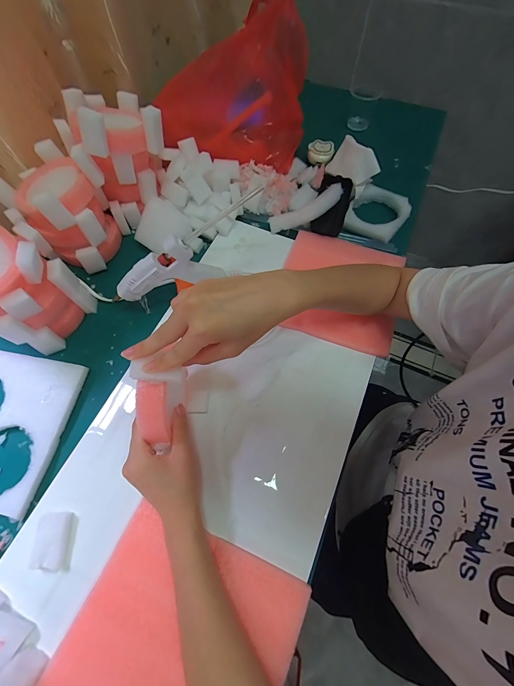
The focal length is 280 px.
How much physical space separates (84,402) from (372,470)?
17.20 inches

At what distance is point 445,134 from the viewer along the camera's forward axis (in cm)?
86.5

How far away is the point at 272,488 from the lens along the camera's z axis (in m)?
0.326

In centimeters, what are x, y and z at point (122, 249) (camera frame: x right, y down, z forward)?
(-22.5, -15.6, 47.3)

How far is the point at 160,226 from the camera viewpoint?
0.438m

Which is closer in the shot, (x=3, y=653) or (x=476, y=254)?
(x=3, y=653)

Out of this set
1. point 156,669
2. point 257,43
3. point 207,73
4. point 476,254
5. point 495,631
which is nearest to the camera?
point 495,631

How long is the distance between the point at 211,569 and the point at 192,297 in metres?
0.244

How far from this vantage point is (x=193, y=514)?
0.883 ft

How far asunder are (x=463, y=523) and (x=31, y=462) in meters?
0.450

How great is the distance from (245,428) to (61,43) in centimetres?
70.4

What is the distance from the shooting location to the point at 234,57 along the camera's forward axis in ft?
1.339

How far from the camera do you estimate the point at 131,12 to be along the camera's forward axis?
0.492 m

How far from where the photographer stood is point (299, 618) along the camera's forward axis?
0.878 ft

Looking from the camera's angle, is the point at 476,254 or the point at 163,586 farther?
the point at 476,254

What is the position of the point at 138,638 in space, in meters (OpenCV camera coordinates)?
(-0.109, 0.274, 0.263)

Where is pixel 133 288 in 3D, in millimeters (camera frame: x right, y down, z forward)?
(-162, -71, 371)

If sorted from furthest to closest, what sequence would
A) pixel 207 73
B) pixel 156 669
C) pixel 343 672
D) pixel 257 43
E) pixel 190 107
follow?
pixel 343 672 > pixel 190 107 > pixel 207 73 > pixel 257 43 > pixel 156 669

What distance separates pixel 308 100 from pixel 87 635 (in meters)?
1.028

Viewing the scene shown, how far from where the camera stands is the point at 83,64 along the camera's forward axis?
1.675 ft

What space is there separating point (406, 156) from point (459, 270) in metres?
0.610

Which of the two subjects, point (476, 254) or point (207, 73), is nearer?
point (207, 73)

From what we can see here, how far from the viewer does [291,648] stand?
257 millimetres
